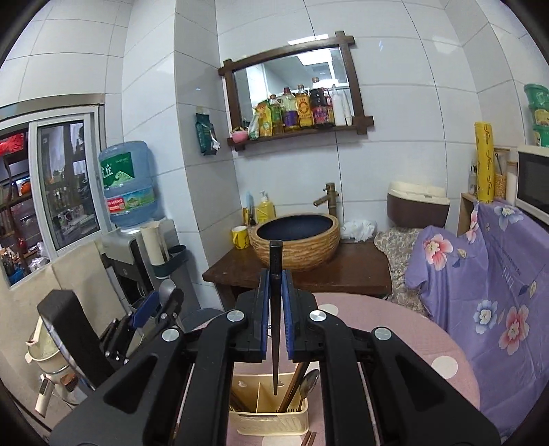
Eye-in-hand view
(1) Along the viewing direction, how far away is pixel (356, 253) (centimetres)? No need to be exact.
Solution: From the viewpoint of this photo, pixel (356, 253) is 87 cm away.
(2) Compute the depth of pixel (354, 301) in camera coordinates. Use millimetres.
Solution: The distance between the lens and pixel (354, 301) is 584 mm.
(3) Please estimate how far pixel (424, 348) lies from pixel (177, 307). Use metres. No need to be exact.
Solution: Between pixel (424, 348) and pixel (177, 307), the distance is 0.52 m.
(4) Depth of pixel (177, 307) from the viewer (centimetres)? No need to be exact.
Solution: The estimated depth of pixel (177, 307) from the camera is 20 cm.
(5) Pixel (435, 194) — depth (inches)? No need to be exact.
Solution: Looking through the camera, pixel (435, 194) is about 27 in away.
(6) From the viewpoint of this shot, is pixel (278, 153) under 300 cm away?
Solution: Yes.
